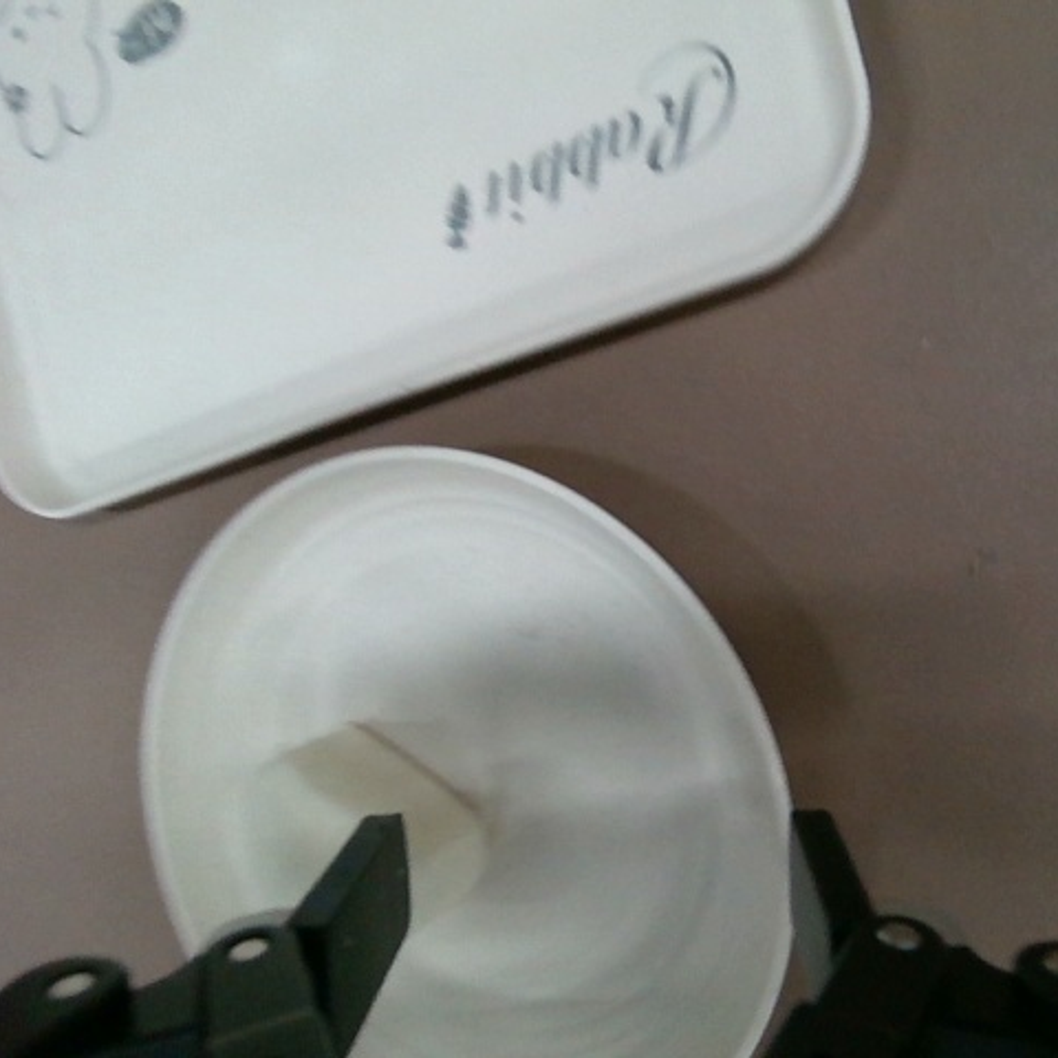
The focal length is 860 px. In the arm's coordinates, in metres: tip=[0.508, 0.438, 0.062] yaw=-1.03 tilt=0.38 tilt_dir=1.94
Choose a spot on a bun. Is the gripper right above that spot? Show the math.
Bun: pixel (384, 783)
Going straight down, the gripper lands at: (677, 766)
Gap right in the picture ≈ -0.079 m
Gap up in the picture ≈ -0.009 m
Picture right, in the arm's axes = (cos(yaw), sin(yaw)) = (cos(-1.03), sin(-1.03)) = (0.515, -0.857)
Picture up, in the arm's axes = (-sin(yaw), cos(yaw)) = (0.857, 0.515)
Move = gap right * picture right + gap up * picture up = -0.079 * (0.515, -0.857) + (-0.009) * (0.857, 0.515) = (-0.048, 0.063) m
New position = tip + move = (0.508, 0.438) + (-0.048, 0.063) = (0.460, 0.501) m
Length of the move = sqrt((-0.048)^2 + 0.063^2) = 0.079 m
Lined up (within 0.02 m)? 0.079 >= 0.02, so no
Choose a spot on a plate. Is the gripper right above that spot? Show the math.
Plate: pixel (580, 660)
Going straight down, the gripper lands at: (677, 766)
Gap right in the picture ≈ -0.026 m
Gap up in the picture ≈ 0.025 m
Picture right, in the arm's axes = (cos(yaw), sin(yaw)) = (cos(-1.03), sin(-1.03)) = (0.515, -0.857)
Picture up, in the arm's axes = (-sin(yaw), cos(yaw)) = (0.857, 0.515)
Move = gap right * picture right + gap up * picture up = -0.026 * (0.515, -0.857) + 0.025 * (0.857, 0.515) = (0.008, 0.035) m
New position = tip + move = (0.508, 0.438) + (0.008, 0.035) = (0.516, 0.473) m
Length of the move = sqrt(0.008^2 + 0.035^2) = 0.036 m
Lined up (within 0.02 m)? 0.036 >= 0.02, so no
